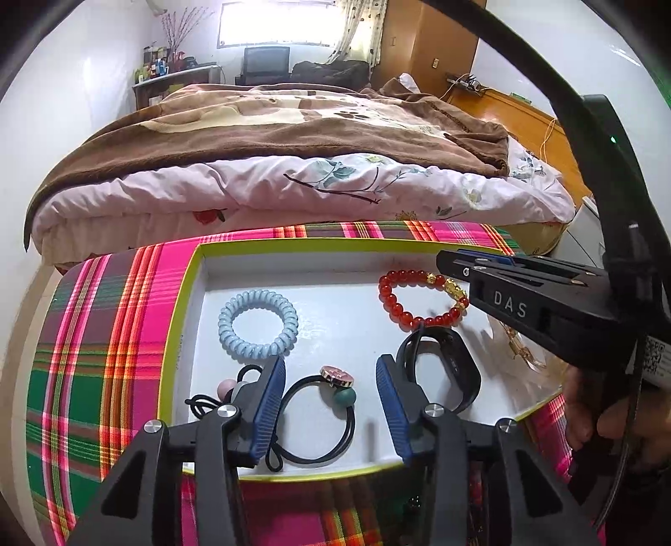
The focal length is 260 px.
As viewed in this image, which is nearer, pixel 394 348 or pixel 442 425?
pixel 442 425

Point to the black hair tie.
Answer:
(318, 420)

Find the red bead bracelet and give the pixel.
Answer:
(419, 298)

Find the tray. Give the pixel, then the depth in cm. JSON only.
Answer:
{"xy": [191, 294], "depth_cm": 15.7}

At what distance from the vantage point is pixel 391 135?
0.707 m

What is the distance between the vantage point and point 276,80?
167.8cm

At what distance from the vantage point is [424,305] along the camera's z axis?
20.0 cm

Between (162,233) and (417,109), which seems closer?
(162,233)

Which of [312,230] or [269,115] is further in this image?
[269,115]

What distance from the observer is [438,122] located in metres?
1.081

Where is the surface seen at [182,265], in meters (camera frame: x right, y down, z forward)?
(-0.131, -0.025, 0.196)

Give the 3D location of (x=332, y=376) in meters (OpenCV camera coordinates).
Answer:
(0.000, 0.047, 0.142)

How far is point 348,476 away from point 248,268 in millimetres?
154

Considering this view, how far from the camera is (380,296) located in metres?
0.197

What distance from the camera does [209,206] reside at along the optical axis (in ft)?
1.402

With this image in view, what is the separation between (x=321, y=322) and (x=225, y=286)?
79 mm

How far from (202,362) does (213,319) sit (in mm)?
34

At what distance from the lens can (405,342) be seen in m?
0.159

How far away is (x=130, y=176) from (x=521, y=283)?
0.600 metres

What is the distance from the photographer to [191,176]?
399 mm
